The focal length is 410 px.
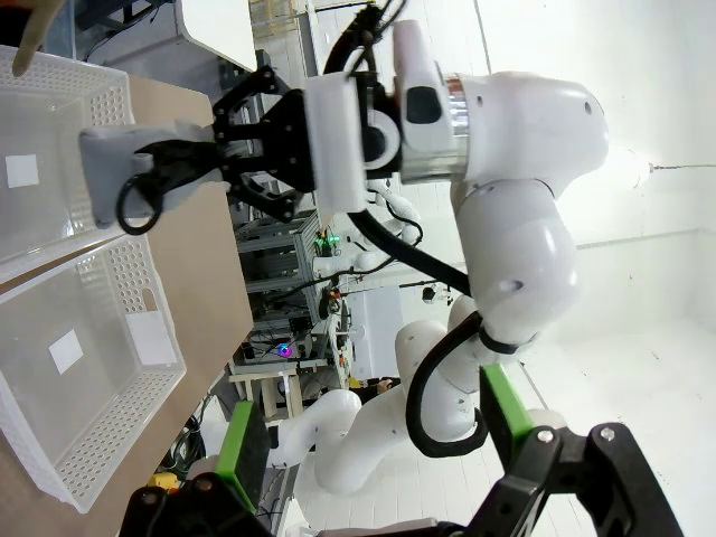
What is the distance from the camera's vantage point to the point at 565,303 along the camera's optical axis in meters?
0.277

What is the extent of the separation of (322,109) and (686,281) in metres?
5.396

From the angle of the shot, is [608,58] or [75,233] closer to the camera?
[75,233]

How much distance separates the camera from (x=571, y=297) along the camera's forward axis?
0.905ft

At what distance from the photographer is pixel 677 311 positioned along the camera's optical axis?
12.907ft

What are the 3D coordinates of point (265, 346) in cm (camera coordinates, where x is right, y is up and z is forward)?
(-71.0, -54.9, 301.1)

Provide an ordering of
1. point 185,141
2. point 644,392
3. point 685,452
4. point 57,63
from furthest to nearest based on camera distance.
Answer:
point 644,392
point 685,452
point 57,63
point 185,141

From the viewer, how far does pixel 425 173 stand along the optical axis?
30.2 cm

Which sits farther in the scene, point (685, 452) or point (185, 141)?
point (685, 452)

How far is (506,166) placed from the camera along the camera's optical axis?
0.941 ft

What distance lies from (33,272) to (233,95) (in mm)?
265

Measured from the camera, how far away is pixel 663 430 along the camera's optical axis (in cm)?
250.3

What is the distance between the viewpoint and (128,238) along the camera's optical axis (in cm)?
47.3

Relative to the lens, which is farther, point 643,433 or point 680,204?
point 680,204

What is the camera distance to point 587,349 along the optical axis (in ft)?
13.149

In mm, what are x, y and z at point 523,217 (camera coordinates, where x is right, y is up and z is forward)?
(127, 44, 297)

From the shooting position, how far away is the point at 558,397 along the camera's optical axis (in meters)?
3.430

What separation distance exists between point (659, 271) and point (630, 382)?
1.528 metres

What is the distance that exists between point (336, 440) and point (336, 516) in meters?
2.231

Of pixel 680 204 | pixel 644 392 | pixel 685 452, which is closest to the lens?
pixel 685 452

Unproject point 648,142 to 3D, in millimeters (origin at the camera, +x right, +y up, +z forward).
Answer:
(3131, 1424, 3448)

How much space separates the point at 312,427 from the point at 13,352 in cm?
64.9

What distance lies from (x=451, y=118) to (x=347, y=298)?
2576 mm
